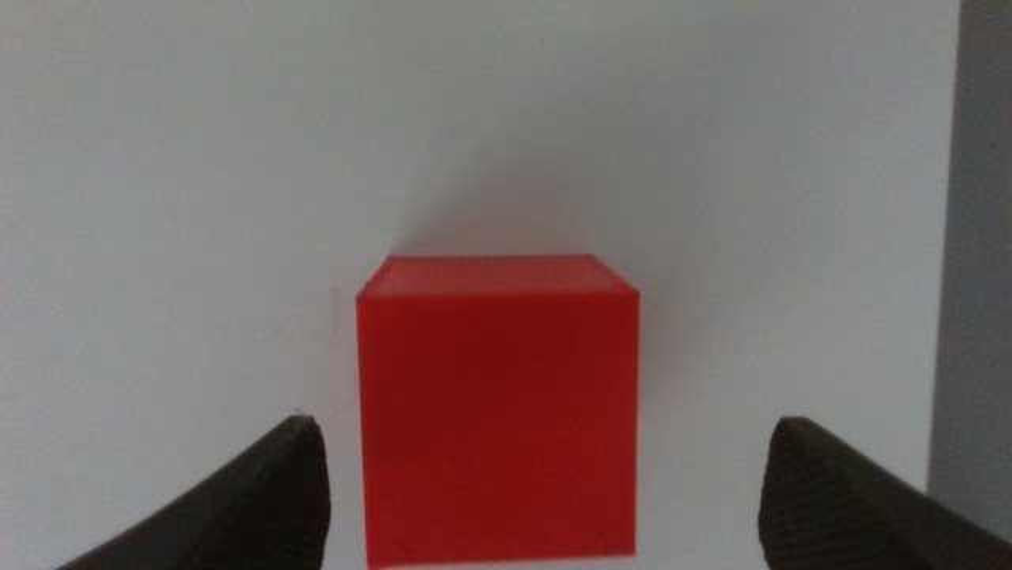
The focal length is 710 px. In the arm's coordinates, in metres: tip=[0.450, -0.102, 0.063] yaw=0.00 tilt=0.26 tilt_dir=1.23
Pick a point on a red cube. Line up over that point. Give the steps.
Red cube: at (498, 407)
Going straight down, the gripper lands at: (536, 472)
Error right in the image ≈ -0.007 m
Error up in the image ≈ 0.012 m
Image right, in the arm's axes = (cos(yaw), sin(yaw)) = (cos(0.00), sin(0.00)) = (1.000, 0.000)
Image up, in the arm's axes = (-sin(yaw), cos(yaw)) = (0.000, 1.000)
Move = error right × image right + error up × image up = -0.007 × (1.000, 0.000) + 0.012 × (0.000, 1.000) = (-0.007, 0.012) m
Goal = tip + move = (0.450, -0.102) + (-0.007, 0.012) = (0.443, -0.090) m
Length of the move = √((-0.007)² + 0.012²) = 0.014 m
Lined up to begin with (within 0.02 m)? 0.014 < 0.02, so yes
